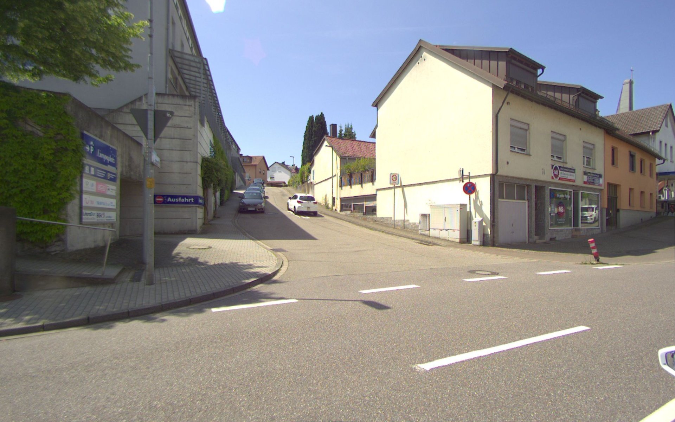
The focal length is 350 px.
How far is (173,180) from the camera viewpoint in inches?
619

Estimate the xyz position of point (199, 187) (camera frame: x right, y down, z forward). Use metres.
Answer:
(-7.06, -1.25, 17.38)

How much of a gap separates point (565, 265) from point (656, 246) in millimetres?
10912

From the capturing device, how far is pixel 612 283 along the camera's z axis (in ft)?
25.9

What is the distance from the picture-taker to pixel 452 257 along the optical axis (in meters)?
12.0

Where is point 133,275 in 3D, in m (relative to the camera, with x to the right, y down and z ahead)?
(-4.70, 1.36, 7.89)

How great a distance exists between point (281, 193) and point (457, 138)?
96.4ft

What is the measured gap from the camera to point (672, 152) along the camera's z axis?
44226mm

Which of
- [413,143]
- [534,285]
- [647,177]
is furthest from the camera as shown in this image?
[647,177]

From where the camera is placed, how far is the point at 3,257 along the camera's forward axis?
609 centimetres

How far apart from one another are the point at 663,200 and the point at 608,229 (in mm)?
19033

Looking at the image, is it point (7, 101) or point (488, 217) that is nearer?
point (7, 101)

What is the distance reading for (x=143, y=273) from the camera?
27.1 feet

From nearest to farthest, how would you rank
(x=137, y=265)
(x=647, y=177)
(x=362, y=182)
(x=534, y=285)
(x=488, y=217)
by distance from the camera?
(x=534, y=285)
(x=137, y=265)
(x=488, y=217)
(x=362, y=182)
(x=647, y=177)

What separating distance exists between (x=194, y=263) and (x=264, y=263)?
1.91 m

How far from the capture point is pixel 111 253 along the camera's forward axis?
9.75 meters

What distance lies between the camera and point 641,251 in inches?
605

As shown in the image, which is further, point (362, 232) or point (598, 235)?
point (598, 235)

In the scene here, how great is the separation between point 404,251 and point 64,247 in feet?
33.2

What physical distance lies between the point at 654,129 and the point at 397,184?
30.4 metres

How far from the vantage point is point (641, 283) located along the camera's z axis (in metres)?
7.89

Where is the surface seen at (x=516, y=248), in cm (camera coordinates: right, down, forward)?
(759, 144, 1491)
